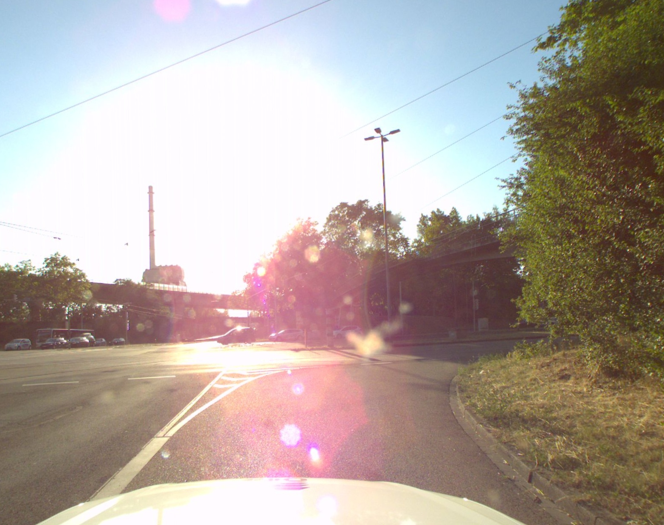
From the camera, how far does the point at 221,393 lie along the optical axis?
29.9ft

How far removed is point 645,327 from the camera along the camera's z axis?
5.90m

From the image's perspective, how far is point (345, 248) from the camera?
226 ft

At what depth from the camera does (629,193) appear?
19.0ft

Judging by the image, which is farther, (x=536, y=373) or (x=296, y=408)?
(x=536, y=373)

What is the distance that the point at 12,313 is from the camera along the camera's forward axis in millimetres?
57326

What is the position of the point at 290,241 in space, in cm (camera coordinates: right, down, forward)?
(-797, -357, 7408)

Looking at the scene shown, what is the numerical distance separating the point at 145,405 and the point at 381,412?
15.1ft

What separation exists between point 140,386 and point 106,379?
2227 mm

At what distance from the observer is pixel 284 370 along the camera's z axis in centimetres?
1414

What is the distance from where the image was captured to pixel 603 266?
7.06 m

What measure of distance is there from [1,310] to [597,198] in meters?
72.0

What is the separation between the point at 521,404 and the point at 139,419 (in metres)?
6.34

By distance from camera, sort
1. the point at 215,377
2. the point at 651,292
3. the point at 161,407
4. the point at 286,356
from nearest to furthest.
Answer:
1. the point at 651,292
2. the point at 161,407
3. the point at 215,377
4. the point at 286,356

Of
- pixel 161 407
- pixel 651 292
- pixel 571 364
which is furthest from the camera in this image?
pixel 571 364

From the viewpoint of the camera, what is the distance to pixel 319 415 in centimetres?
678

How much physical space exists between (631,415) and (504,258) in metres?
24.9

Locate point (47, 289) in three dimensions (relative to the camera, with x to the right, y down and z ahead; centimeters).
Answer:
(-5390, 459, 7048)

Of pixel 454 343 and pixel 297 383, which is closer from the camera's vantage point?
pixel 297 383

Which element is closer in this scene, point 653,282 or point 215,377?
point 653,282

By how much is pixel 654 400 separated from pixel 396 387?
513 centimetres

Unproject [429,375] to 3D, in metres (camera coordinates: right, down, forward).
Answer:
(2.83, 3.38, 12.60)

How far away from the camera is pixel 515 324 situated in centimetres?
1031
